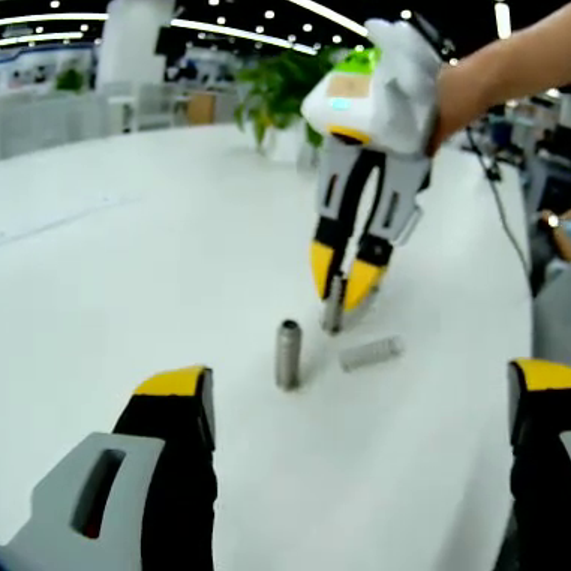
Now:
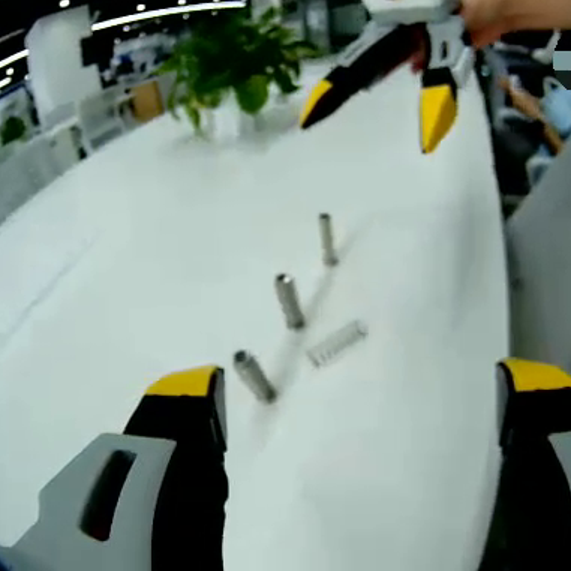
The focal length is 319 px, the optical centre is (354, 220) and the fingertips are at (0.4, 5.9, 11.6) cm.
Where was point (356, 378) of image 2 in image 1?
[386, 389]
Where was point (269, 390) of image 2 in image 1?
[294, 378]
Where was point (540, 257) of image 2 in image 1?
[564, 336]
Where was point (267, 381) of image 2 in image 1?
[298, 367]
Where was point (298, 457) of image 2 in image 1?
[315, 450]
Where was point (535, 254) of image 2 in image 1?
[560, 333]
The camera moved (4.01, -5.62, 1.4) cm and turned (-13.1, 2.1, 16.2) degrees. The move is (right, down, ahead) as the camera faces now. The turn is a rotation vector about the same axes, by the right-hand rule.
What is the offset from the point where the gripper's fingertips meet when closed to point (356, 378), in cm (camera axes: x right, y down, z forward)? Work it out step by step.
Same point in image 1: (386, 389)
Lens distortion: large, but it has little effect on this depth
Corrected for the turn = (386, 389) rotated by (13.1, -2.1, -16.2) degrees = (404, 292)
Disparity in y = 292 - 378 = -86 px
Pixels from centre = 292 - 220 = 72 px
Depth = (focal length * move down - pixels from centre * move ahead) / disparity = (319 * (-5.62) - 72 * 1.4) / (-86) = (-1792.78 - 100.8) / (-86) = -1893.58 / (-86) = 22.0 cm
Right of the camera ~ 0.1 cm
Down from the camera ~ 12.0 cm
Offset = (right, down, depth) - fingertips = (0.1, 12.0, 22.0) - (0.4, 5.9, 11.6) = (-0.3, 6.1, 10.4) cm
Would the fingertips close on that exact spot? no
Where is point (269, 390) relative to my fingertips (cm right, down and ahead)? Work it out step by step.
Same point in image 1: (294, 378)
Lens distortion: too large to triangulate
Estimated depth ~ 20.4 cm
Right of the camera ~ -6.3 cm
Down from the camera ~ 12.5 cm
Offset = (right, down, depth) - fingertips = (-6.3, 12.5, 20.4) - (0.4, 5.9, 11.6) = (-6.7, 6.6, 8.8) cm
Would the fingertips close on that exact spot? no
